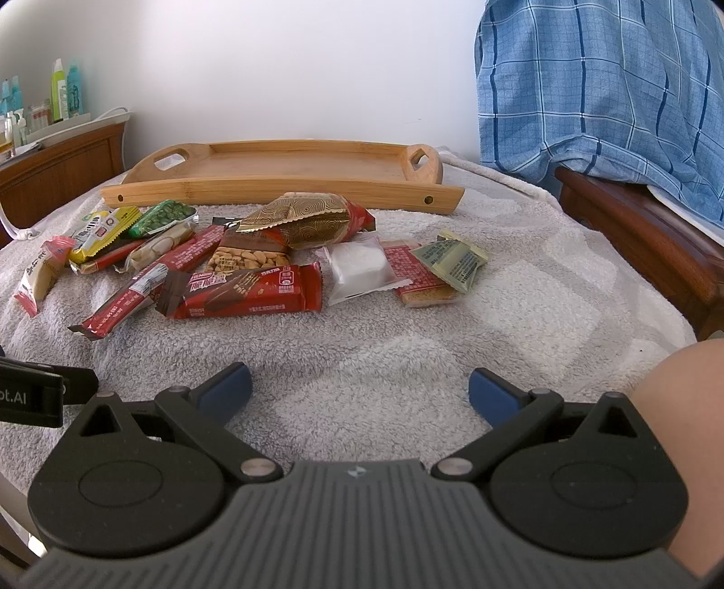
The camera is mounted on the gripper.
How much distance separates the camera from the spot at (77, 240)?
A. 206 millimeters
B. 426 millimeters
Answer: A. 206 millimeters
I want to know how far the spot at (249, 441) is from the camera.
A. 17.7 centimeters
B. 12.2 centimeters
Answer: B. 12.2 centimeters
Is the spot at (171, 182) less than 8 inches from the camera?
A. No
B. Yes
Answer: A. No
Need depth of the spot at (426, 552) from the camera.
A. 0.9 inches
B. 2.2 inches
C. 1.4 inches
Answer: C. 1.4 inches
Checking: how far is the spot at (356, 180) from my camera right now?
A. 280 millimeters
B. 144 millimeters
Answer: A. 280 millimeters
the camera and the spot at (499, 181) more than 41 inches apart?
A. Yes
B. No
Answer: B. No
